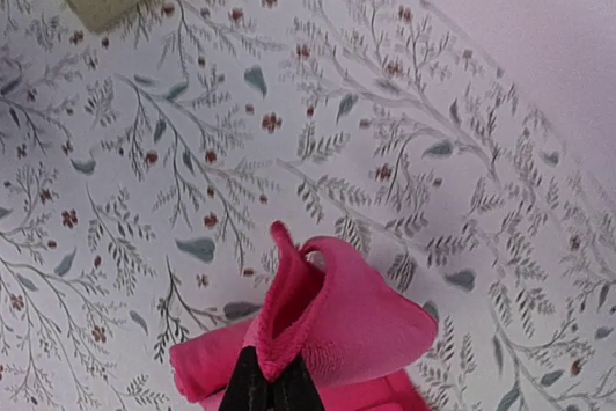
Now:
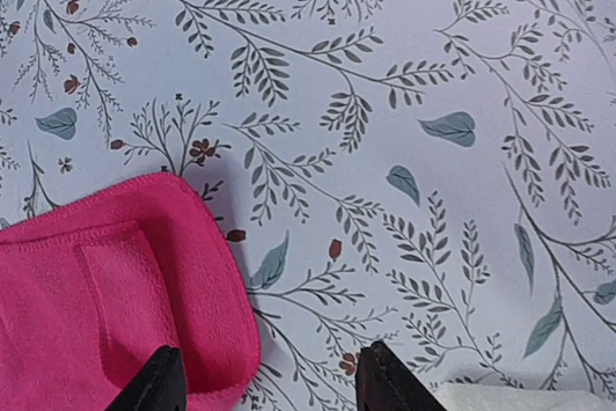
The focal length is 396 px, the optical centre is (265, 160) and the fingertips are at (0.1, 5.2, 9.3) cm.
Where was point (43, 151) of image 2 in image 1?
[181, 266]
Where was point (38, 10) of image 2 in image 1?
[177, 150]
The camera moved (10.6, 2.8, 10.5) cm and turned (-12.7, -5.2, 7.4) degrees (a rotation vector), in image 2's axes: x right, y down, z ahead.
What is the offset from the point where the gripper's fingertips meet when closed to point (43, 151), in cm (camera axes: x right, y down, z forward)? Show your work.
In image 1: (181, 266)
Lens distortion: too large to triangulate
Depth ≈ 21.9 cm
Right of the camera ≈ -13.8 cm
Down from the camera ≈ -0.6 cm
Offset = (right, down, depth) − fingertips = (-13.8, -0.6, 21.9) − (0.1, 5.2, 9.3) = (-13.9, -5.8, 12.6) cm
If I closed now, would that point be between the fingertips? no
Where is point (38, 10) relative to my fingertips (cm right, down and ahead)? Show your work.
In image 1: (177, 150)
Lens distortion: too large to triangulate
Depth ≈ 23.0 cm
Right of the camera ≈ -15.8 cm
Down from the camera ≈ -10.4 cm
Offset = (right, down, depth) − fingertips = (-15.8, -10.4, 23.0) − (0.1, 5.2, 9.3) = (-15.9, -15.6, 13.7) cm
If I closed now, would that point be between the fingertips? no
